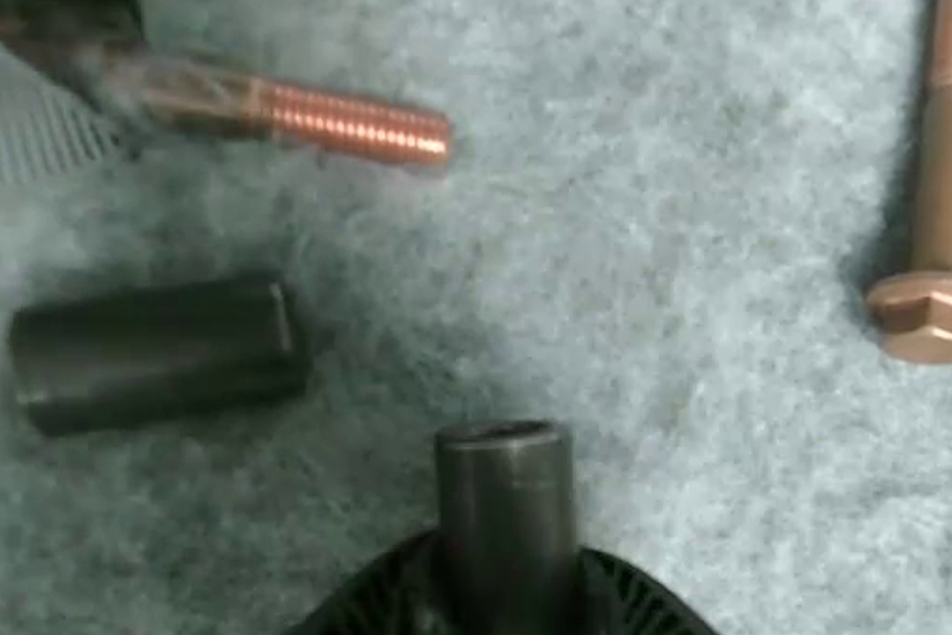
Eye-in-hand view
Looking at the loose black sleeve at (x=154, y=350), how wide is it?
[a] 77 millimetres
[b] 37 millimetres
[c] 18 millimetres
[c]
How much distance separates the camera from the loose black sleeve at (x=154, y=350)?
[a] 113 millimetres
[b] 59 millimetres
[a]
